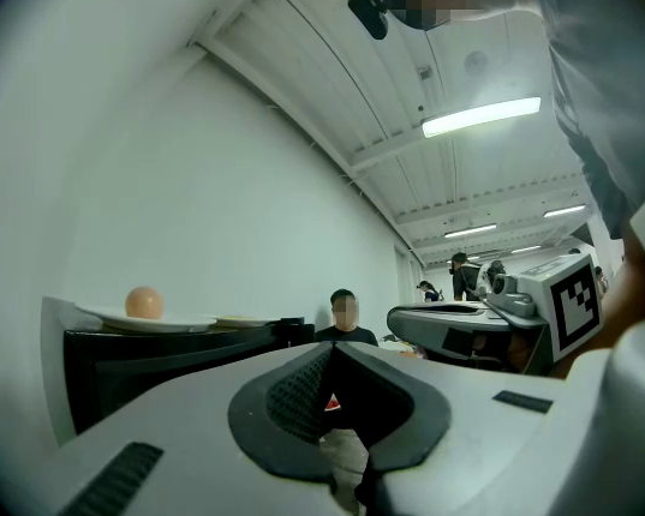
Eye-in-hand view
Point 402,327 and point 451,202: which is further from the camera? Reply in plain English.
Point 451,202, I'd say.
Point 346,231 and point 463,199: which is further from the camera? Reply in plain English.
Point 463,199, I'd say.
Point 242,169 and point 327,281: which is further from the camera? Reply in plain English.
Point 327,281, I'd say.
